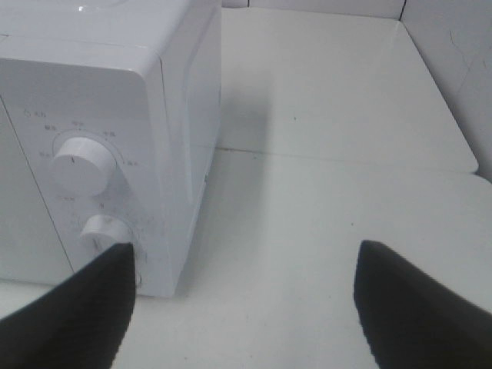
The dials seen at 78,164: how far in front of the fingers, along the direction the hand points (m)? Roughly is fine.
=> That'd be 0.14 m.
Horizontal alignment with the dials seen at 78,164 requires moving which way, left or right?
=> The dials seen at 78,164? left.
